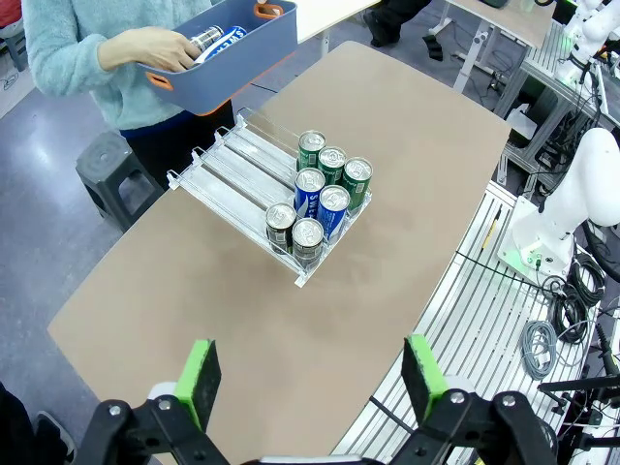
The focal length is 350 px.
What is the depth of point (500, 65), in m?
2.545
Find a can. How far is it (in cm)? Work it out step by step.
Pixel: (311, 179)
Opposite edges: (296, 192), (319, 193)
Apparent size = √((319 − 296)² + (193 − 192)²) = 23 px
Actual size ≈ 4.1 cm
Depth = focal length × actual size ÷ apparent size = 350 × 4.1 ÷ 23 = 62.4 cm
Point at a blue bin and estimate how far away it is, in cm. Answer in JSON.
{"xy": [203, 87], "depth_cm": 53.3}
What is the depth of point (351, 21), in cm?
261.5
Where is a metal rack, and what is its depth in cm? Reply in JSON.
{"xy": [244, 174], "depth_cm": 76.0}
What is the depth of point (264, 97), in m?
2.135
